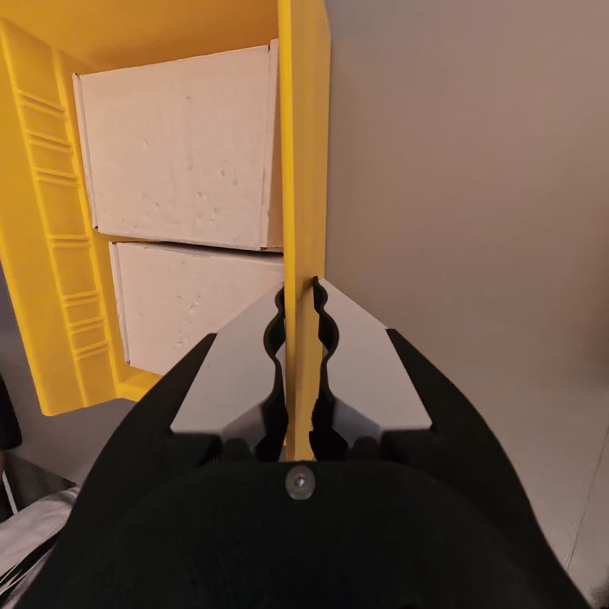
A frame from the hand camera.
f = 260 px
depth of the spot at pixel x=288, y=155 10.2 centimetres
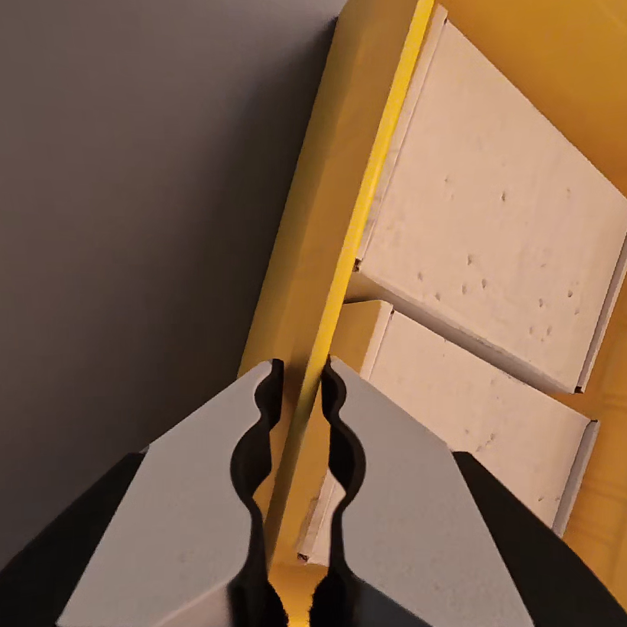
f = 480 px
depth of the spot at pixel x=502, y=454 21.3 centimetres
